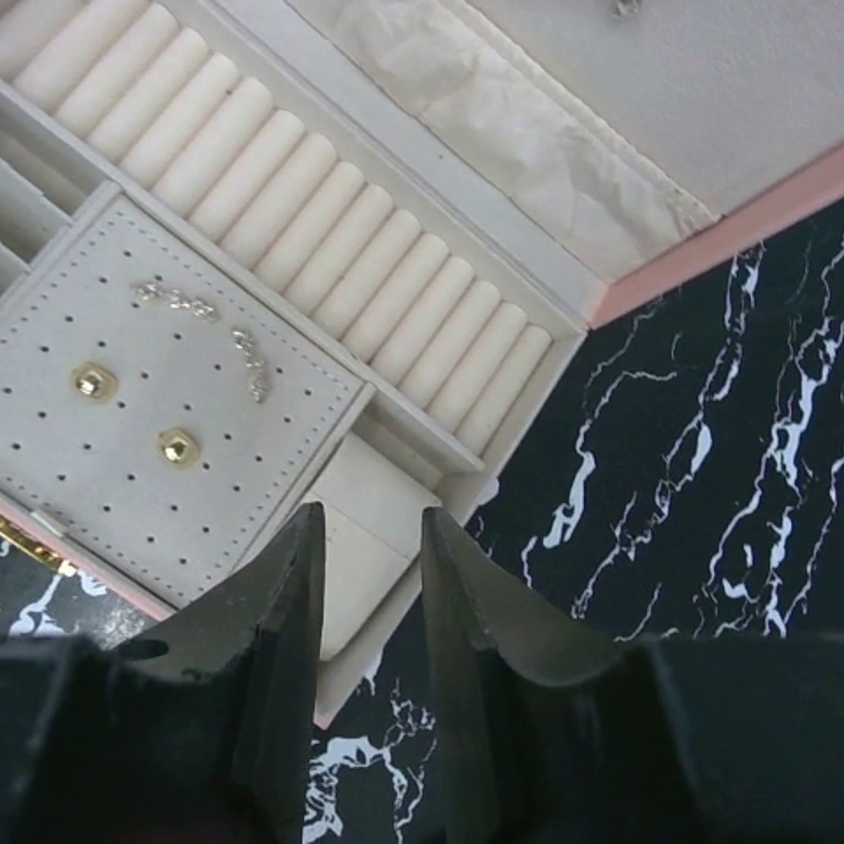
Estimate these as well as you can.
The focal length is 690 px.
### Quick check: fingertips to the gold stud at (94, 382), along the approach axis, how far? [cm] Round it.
Roughly 7 centimetres

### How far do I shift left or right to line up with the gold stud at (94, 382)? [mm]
Left by 87 millimetres

